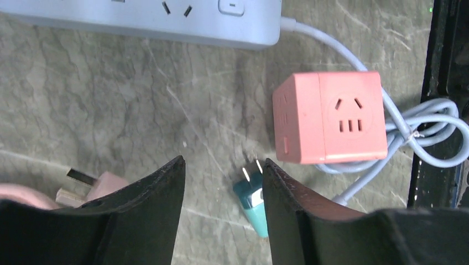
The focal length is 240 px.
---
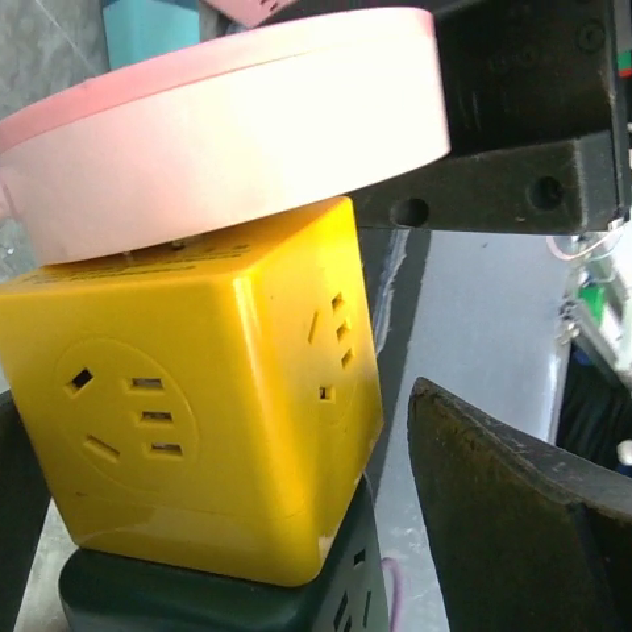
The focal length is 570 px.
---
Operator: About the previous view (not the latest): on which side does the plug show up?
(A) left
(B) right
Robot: B
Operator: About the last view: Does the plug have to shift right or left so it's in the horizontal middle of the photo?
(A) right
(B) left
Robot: A
